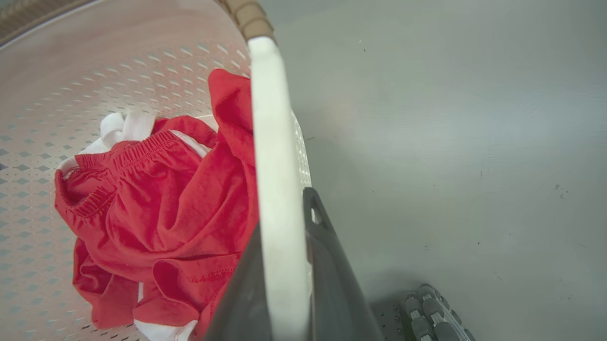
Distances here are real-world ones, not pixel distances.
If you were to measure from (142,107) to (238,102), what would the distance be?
11.2 cm

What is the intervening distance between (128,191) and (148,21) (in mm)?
110

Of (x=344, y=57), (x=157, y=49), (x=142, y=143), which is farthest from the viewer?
(x=344, y=57)

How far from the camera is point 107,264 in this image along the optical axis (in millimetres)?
172

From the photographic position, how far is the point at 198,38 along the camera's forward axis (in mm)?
139

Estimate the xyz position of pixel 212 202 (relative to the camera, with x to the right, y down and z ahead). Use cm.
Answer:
(-6.2, 0.9, 15.9)

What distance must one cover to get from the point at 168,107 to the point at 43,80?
0.260 ft

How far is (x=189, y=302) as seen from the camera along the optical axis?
0.160 meters

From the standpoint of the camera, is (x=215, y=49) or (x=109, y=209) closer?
(x=215, y=49)

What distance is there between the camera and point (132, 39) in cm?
13.7

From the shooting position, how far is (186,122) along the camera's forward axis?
192 millimetres

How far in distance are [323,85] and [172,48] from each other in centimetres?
22.3

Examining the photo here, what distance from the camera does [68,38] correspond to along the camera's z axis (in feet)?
0.422

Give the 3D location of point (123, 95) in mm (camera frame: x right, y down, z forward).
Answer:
(-142, -73, 180)

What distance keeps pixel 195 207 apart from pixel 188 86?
95mm

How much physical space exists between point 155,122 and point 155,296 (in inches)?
5.50

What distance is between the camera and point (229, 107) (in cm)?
14.1

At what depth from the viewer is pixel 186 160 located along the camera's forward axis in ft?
0.559

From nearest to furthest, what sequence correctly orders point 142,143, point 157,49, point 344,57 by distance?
point 157,49 → point 142,143 → point 344,57

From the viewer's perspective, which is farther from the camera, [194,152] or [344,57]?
[344,57]

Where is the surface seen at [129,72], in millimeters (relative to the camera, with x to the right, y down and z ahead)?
(-122, -82, 161)

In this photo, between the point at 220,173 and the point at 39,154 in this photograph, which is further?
the point at 39,154

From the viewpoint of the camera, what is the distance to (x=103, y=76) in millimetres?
161
